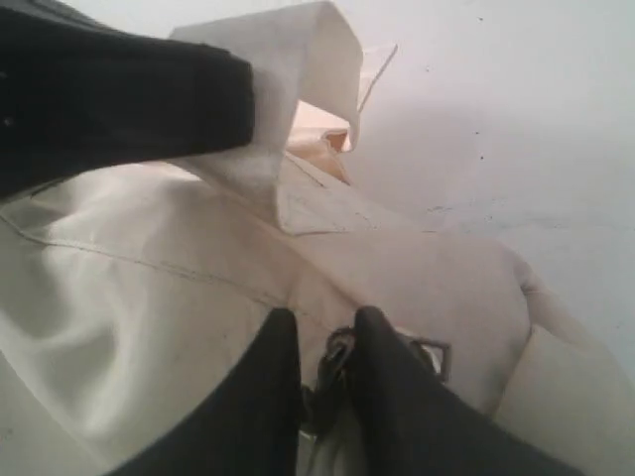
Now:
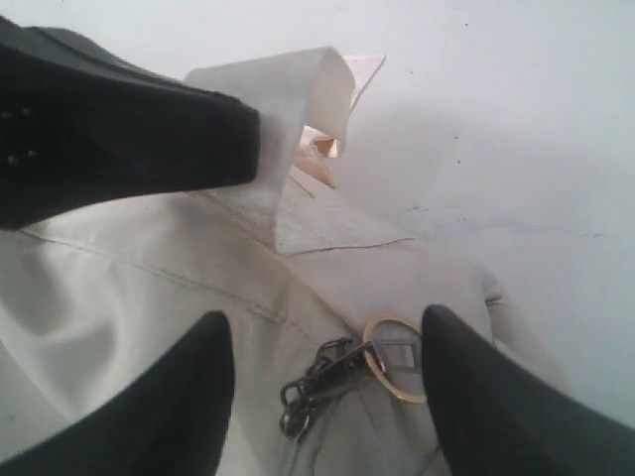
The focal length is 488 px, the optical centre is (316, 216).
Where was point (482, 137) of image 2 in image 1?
[505, 131]
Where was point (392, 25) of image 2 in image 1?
[404, 25]
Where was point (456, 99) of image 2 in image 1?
[475, 94]
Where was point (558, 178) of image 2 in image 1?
[591, 170]
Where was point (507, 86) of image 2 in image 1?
[529, 78]
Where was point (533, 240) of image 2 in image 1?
[568, 236]
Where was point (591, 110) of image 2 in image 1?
[621, 97]
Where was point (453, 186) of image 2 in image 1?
[477, 183]
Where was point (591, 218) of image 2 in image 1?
[631, 210]
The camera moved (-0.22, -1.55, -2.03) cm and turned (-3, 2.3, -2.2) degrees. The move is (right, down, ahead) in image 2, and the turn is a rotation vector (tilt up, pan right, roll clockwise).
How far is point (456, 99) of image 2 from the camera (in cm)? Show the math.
Same point in image 1: (475, 94)
Lens distortion: small
Without the rotation = (475, 94) rotated by (3, -2.3, 2.2) degrees = (461, 74)
Disparity in y = 74 - 99 = -25 px
Pixels from centre = 74 - 216 = -142 px
Depth = (focal length * move down - pixels from centre * move ahead) / disparity = (488 * (-1.55) - (-142) * (-2.03)) / (-25) = (-756.4 - 288.26) / (-25) = -1044.66 / (-25) = 41.8 cm
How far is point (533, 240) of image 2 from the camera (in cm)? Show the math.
Same point in image 1: (568, 236)
Lens distortion: small
Without the rotation = (568, 236) rotated by (3, -2.3, 2.2) degrees = (543, 219)
Disparity in y = 219 - 240 = -21 px
Pixels from centre = 219 - 216 = 3 px
Depth = (focal length * move down - pixels from centre * move ahead) / disparity = (488 * (-1.55) - 3 * (-2.03)) / (-21) = (-756.4 - (-6.09)) / (-21) = -750.31 / (-21) = 35.7 cm
